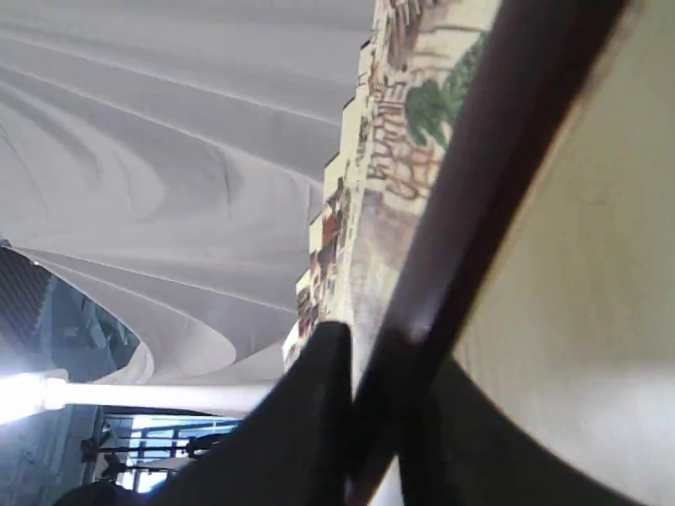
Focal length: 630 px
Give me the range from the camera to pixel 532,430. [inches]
10.1 in or so.
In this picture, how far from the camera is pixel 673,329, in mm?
Close to 181 mm.
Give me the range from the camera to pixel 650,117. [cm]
It's 20.2 cm away.
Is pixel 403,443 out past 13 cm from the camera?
No.
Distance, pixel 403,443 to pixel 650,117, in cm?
It's about 16.0 cm.
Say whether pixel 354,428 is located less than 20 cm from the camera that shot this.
Yes.
